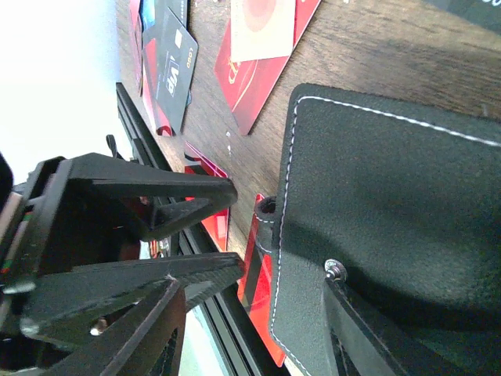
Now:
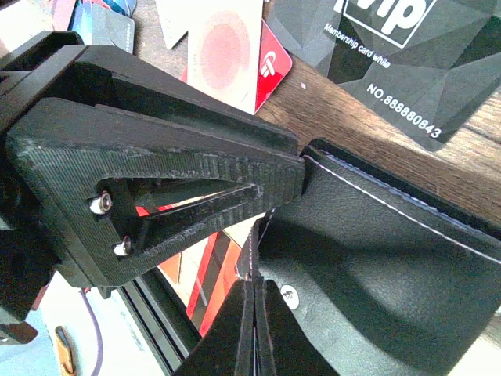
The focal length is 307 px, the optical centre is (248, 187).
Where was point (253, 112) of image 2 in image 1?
[291, 47]
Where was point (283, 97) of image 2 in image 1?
[324, 21]
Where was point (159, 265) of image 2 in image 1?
[210, 233]
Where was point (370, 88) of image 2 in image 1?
out of view
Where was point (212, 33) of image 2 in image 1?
out of view
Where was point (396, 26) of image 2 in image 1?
out of view
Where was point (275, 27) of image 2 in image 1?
out of view
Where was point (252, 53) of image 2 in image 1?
out of view
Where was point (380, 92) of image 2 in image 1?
out of view
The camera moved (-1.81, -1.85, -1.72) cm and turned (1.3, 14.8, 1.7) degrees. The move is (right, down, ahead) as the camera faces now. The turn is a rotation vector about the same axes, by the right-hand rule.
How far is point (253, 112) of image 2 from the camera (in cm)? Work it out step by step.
Same point in image 1: (291, 47)
Lens distortion: small
With the camera's turn undone = (291, 47) rotated by (-1.3, -14.8, -1.7) degrees = (207, 55)
Disparity in y = 55 - 112 = -57 px
Pixels from centre = 55 - 187 = -132 px
Depth = (focal length · move down - pixels from centre · move ahead) / disparity = (307 · (-1.85) - (-132) · (-1.72)) / (-57) = (-567.95 - 227.04) / (-57) = -794.99 / (-57) = 13.9 cm
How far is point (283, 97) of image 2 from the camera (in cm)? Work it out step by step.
Same point in image 1: (324, 21)
Lens distortion: small
With the camera's turn undone = (324, 21) rotated by (-1.3, -14.8, -1.7) degrees = (238, 33)
Disparity in y = 33 - 97 = -64 px
Pixels from centre = 33 - 187 = -154 px
Depth = (focal length · move down - pixels from centre · move ahead) / disparity = (307 · (-1.85) - (-154) · (-1.72)) / (-64) = (-567.95 - 264.88) / (-64) = -832.83 / (-64) = 13.0 cm
